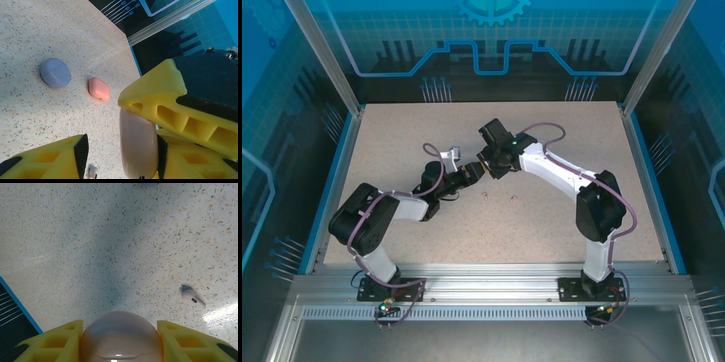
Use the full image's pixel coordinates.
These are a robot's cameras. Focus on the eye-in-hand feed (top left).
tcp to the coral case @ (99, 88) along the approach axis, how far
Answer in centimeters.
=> 20.2 centimeters
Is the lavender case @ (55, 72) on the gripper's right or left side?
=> left
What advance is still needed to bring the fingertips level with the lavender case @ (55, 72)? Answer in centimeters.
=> 13.4 centimeters
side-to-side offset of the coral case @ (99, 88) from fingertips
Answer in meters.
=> left: 0.046 meters
